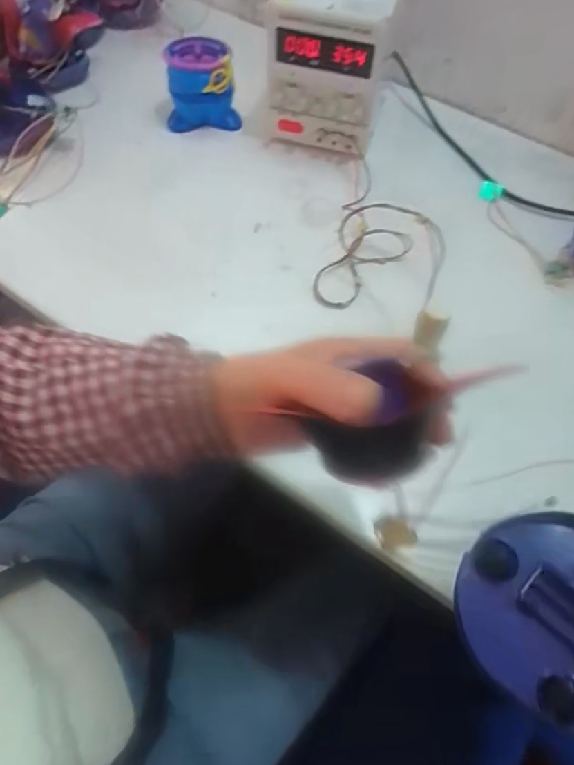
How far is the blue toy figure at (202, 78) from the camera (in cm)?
64.2
